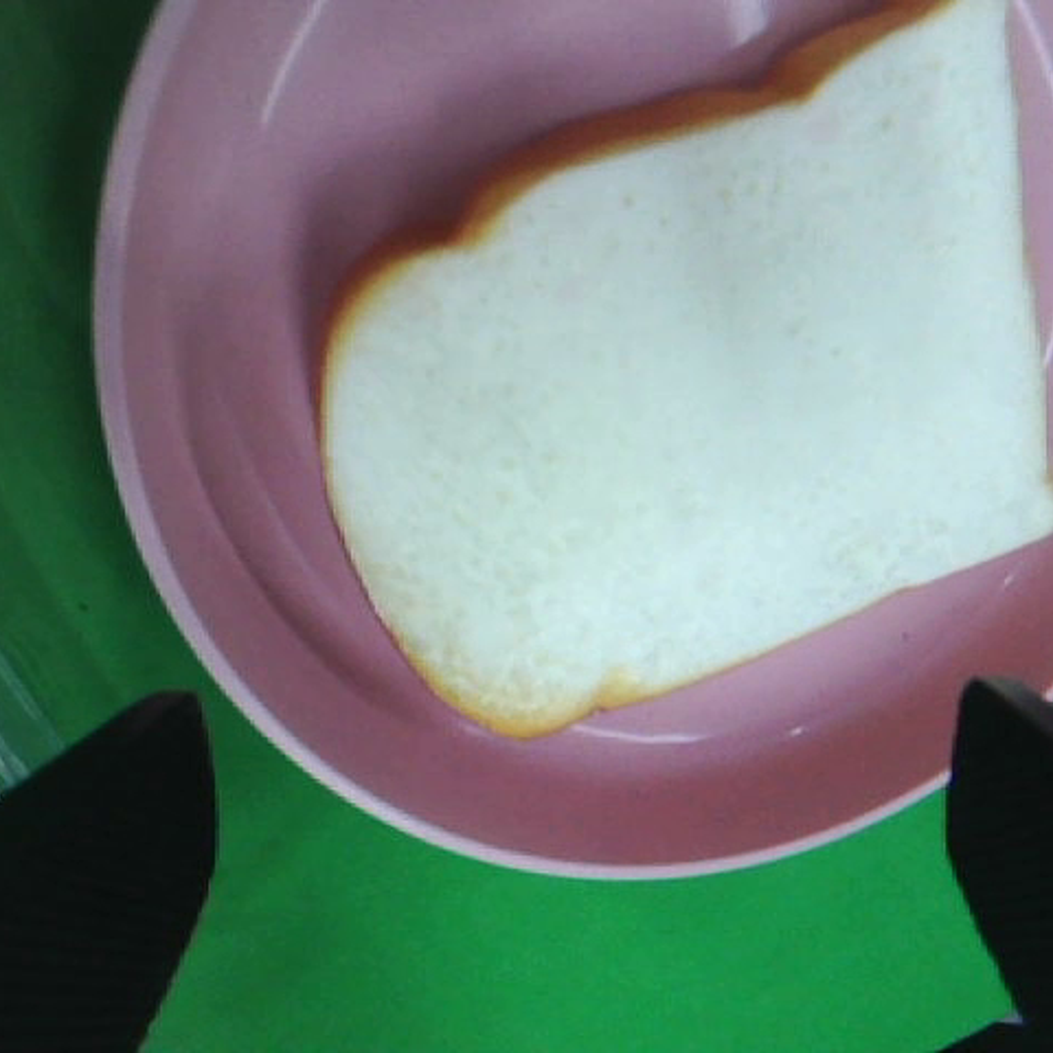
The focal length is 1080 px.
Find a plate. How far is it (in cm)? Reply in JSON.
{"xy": [288, 130], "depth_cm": 16.1}
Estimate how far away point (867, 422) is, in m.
0.195
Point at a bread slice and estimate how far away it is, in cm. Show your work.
Position in the image: (703, 393)
Edges: (337, 511), (1023, 260)
Span in the image = √((1023 - 337)² + (511 - 260)²) = 730 px
True span ≈ 12.6 cm
Distance = focal length · true span / span in the image = 1080 · 12.6 / 730 = 18.6 cm
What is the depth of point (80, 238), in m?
0.170
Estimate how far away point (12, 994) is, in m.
0.080
